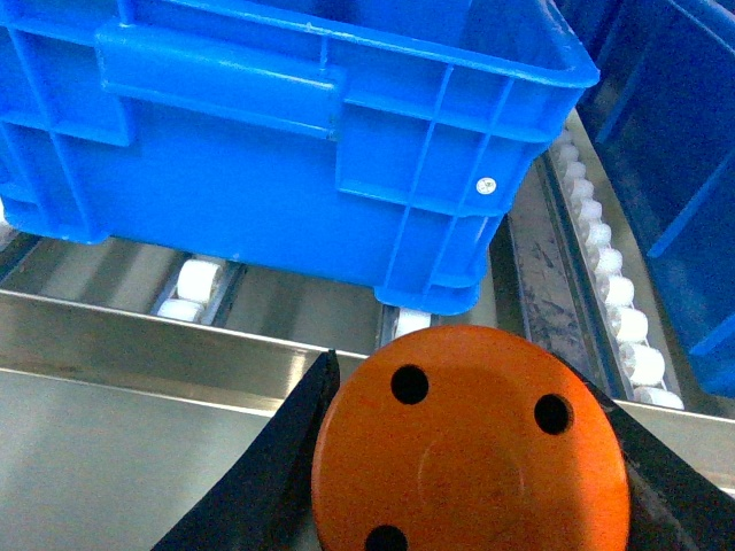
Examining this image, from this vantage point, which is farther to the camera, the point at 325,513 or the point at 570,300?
the point at 570,300

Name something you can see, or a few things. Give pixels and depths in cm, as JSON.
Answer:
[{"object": "white rollers", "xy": [190, 281], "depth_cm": 29.9}]

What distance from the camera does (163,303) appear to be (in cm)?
29.2

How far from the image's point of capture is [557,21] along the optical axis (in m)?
0.257

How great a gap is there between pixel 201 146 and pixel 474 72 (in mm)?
134

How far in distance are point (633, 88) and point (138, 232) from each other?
484 mm

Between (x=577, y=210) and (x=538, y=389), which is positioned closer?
(x=538, y=389)

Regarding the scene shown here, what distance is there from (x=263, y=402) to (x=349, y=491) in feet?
0.745

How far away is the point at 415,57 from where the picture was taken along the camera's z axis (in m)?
0.188

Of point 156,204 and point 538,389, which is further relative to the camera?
point 156,204

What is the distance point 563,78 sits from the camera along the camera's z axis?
0.191 m

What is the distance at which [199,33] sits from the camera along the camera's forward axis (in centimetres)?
19.1

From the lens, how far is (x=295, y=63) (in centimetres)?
19.0

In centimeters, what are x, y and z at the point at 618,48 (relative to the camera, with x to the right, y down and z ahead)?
(28.0, -27.3, 52.1)

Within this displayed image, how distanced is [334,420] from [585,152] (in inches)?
23.03

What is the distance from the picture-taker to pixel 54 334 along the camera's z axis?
25.9cm

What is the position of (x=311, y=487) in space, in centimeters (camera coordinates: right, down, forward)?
(-0.9, 2.8, 6.4)

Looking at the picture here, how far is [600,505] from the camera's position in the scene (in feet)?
0.207
